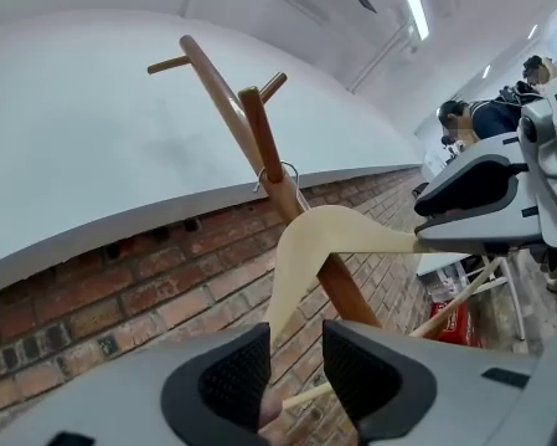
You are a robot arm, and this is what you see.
Prompt: At what distance from the camera does the surface at (302, 142) appear?
(A) 45 centimetres
(B) 69 centimetres
Response: B

Prompt: What's the depth of the surface at (316, 223) in this frame?
(A) 25 centimetres
(B) 38 centimetres
(C) 17 centimetres
(D) 57 centimetres
Response: C

Prompt: Depth of the surface at (429, 142) from the viewer?
(A) 346 centimetres
(B) 115 centimetres
(C) 199 centimetres
Response: A

